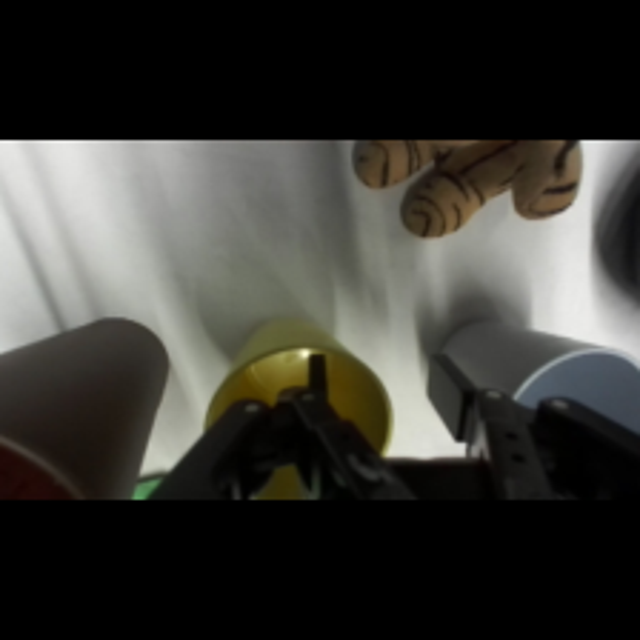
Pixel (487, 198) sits 18.8 centimetres from the camera.
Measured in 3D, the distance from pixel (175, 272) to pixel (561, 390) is 23.5 centimetres.
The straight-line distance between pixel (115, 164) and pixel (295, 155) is 9.1 centimetres.
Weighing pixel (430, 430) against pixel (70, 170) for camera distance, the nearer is pixel (70, 170).
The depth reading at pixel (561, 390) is 20.6 centimetres.
